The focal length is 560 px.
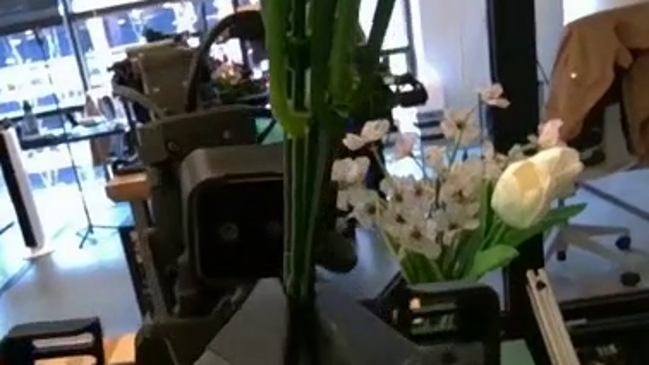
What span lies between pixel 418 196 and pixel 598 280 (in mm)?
2528

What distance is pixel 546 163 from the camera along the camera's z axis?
368mm

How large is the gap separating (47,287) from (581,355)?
315.9 cm

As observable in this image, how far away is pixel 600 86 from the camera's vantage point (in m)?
2.20

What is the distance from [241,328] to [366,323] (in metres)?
0.02

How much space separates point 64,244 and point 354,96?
4189 millimetres

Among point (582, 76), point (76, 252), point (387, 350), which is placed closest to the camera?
point (387, 350)

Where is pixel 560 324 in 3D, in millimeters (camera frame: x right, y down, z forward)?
(246, 152, 617)

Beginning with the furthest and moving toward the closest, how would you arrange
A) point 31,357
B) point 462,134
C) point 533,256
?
point 533,256
point 462,134
point 31,357

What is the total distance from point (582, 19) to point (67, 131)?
128.65 inches

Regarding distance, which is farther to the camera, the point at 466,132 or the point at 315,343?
the point at 466,132

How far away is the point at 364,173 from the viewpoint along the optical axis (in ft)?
1.43

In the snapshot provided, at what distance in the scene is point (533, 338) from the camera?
0.66m

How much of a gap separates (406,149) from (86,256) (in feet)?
11.53

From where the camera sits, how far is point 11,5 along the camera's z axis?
3.97 metres

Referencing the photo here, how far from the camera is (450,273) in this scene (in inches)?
17.22

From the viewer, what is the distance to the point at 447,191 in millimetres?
424

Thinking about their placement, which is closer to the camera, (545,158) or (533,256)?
(545,158)

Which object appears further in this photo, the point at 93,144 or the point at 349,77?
the point at 93,144

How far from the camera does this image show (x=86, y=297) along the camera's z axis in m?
2.93

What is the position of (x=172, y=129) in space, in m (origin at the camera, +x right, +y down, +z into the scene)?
(-0.075, -0.026, 0.267)

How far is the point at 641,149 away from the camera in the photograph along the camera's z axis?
244.6 cm

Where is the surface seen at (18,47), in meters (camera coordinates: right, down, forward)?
(-2.335, -1.043, 4.008)
